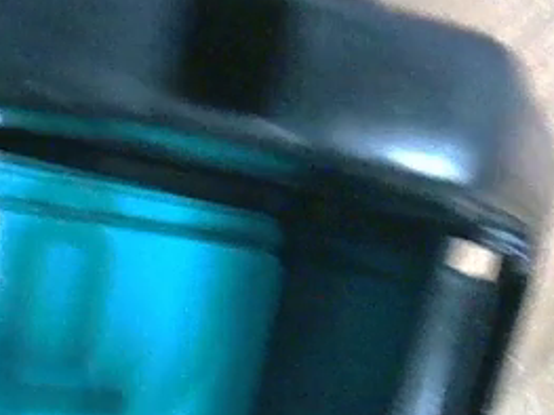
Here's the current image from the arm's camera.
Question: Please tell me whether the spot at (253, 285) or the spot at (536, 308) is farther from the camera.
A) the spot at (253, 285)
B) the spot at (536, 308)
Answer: B

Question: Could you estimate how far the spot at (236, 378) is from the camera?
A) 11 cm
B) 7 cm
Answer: A

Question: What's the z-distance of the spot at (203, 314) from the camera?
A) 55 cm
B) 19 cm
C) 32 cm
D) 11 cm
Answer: D

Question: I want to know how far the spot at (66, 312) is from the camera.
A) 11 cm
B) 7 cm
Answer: A

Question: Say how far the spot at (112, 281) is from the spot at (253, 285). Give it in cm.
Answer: 2 cm

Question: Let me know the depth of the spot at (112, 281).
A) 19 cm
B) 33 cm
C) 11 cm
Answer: C

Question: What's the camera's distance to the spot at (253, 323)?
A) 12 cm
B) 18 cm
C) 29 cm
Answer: A

